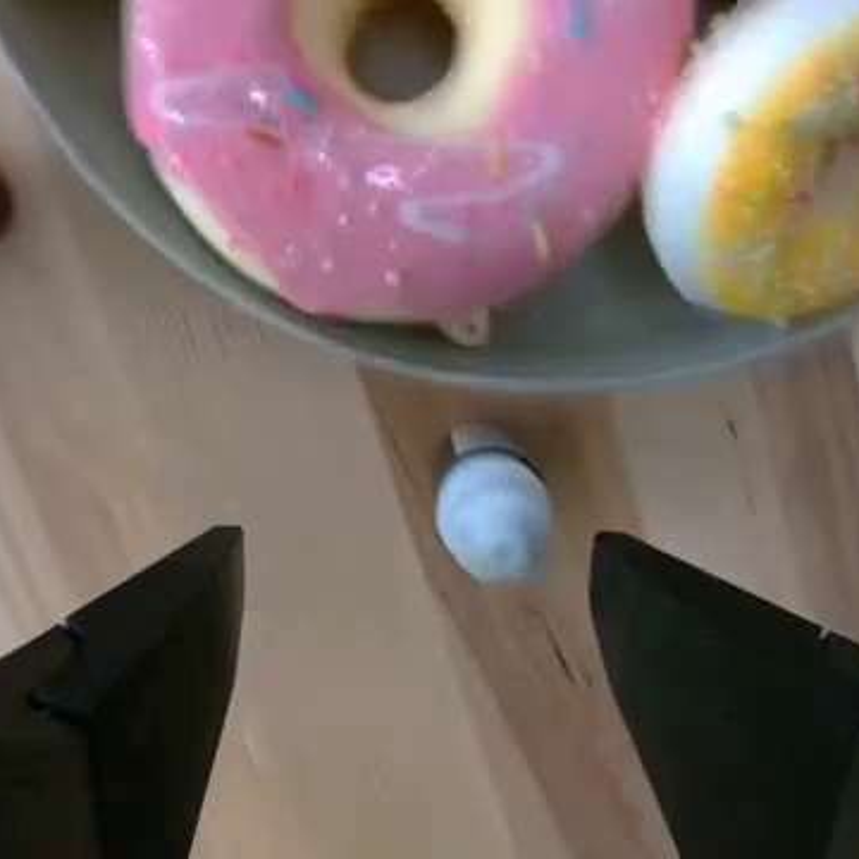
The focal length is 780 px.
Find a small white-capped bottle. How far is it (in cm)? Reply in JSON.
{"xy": [490, 499], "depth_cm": 11.4}
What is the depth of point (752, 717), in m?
0.072
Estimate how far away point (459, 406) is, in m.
0.147
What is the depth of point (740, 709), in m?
0.074
